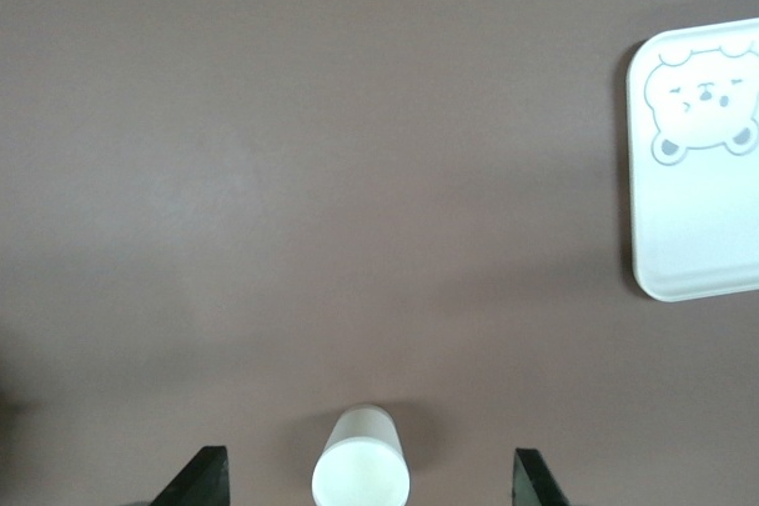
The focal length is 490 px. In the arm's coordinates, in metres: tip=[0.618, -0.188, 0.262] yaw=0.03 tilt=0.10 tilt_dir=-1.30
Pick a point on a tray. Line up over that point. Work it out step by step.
Tray: pixel (712, 89)
Spot straight below the gripper: (382, 306)
Gap right in the image ~ 0.278 m
Gap up in the image ~ 0.179 m
Image right, in the arm's axes = (cos(yaw), sin(yaw)) = (cos(0.03), sin(0.03)) = (1.000, 0.030)
Image up, in the arm's axes = (-sin(yaw), cos(yaw)) = (-0.030, 1.000)
Move = gap right * image right + gap up * image up = 0.278 * (1.000, 0.030) + 0.179 * (-0.030, 1.000) = (0.273, 0.187) m
Target = tip + move = (0.618, -0.188) + (0.273, 0.187) = (0.891, -0.001) m
Length of the move = sqrt(0.273**2 + 0.187**2) = 0.331 m
Lined up before moving (within 0.02 m)? 0.331 >= 0.02, so no
